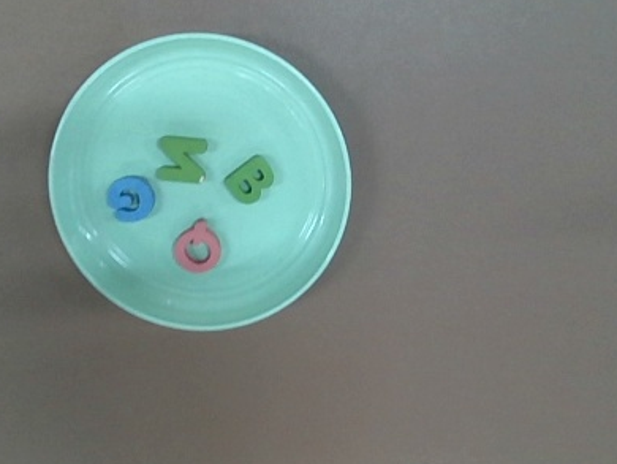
> I'd like to know the width of the pale green plate. In m, please.
Around 0.20m.
